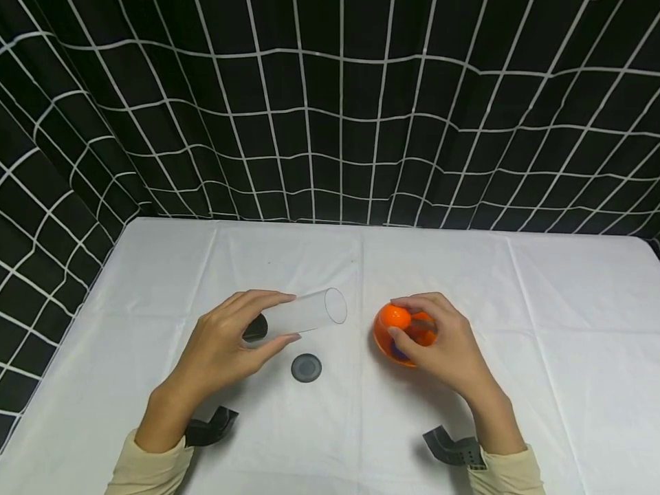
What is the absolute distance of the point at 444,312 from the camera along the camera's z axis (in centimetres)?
41.7

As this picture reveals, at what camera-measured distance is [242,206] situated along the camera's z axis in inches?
27.76

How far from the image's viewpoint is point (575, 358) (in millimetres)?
532

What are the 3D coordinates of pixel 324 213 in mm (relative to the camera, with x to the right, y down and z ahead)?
(-10, -72, 693)

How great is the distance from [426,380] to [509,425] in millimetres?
149

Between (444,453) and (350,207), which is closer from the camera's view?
(444,453)

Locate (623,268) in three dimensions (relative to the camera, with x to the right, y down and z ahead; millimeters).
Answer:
(520, 41, 617)

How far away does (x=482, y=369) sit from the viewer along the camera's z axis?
40.0cm

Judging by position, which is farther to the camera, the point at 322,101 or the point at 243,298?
the point at 322,101

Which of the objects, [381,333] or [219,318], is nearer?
[219,318]

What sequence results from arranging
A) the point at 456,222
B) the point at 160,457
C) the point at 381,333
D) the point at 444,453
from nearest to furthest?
the point at 160,457
the point at 444,453
the point at 381,333
the point at 456,222

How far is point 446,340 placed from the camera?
0.405 metres

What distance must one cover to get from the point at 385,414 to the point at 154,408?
0.292 metres

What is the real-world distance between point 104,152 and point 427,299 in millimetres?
598

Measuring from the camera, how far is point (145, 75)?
482 mm

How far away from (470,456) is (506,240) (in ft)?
1.417

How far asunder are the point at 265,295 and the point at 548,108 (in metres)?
0.453

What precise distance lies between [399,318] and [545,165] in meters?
0.351

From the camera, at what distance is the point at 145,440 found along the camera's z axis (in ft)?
1.189

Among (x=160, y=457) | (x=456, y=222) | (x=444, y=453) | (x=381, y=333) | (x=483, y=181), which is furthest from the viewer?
(x=456, y=222)

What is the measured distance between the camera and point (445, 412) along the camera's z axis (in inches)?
19.10

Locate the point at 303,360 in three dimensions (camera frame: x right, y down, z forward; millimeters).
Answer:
(-39, 186, 534)

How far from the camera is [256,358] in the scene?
39.6 centimetres
